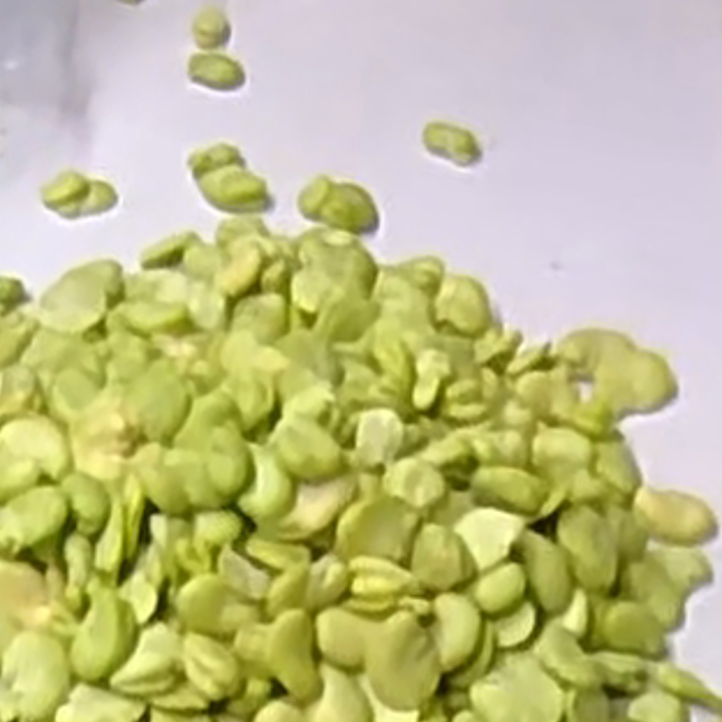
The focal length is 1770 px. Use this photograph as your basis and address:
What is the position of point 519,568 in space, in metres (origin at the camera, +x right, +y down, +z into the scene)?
(0.047, 0.062, 0.538)

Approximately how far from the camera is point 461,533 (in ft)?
1.749

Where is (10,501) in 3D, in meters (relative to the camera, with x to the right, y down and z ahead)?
(-0.104, 0.042, 0.519)

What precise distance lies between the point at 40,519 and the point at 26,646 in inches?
1.47

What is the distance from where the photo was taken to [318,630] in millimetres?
523

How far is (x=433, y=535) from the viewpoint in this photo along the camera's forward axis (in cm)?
53.0

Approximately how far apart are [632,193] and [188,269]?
0.196m

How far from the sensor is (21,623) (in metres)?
0.513

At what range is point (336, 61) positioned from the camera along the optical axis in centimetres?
77.1

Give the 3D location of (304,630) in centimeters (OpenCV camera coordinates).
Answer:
(-1.7, 7.8, 51.4)

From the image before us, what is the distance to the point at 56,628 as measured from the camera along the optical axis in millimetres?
513

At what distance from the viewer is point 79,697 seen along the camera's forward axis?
49.9 centimetres

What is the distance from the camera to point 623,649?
1.827 ft

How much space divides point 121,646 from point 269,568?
0.164 feet

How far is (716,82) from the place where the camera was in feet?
2.533
